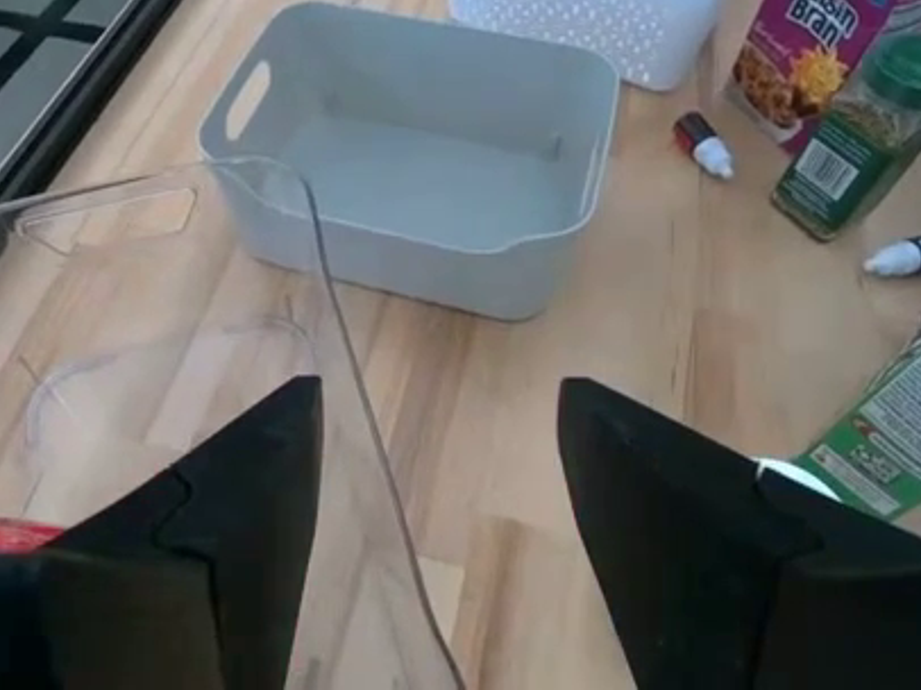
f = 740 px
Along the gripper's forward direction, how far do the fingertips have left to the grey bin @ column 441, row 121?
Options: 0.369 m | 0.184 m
0.369 m
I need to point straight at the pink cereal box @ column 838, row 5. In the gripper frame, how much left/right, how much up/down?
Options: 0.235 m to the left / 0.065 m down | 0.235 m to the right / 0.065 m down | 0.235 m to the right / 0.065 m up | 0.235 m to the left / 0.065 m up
0.235 m to the right / 0.065 m up
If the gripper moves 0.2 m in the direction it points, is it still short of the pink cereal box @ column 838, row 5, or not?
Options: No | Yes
Yes
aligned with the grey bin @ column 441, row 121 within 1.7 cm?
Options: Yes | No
No
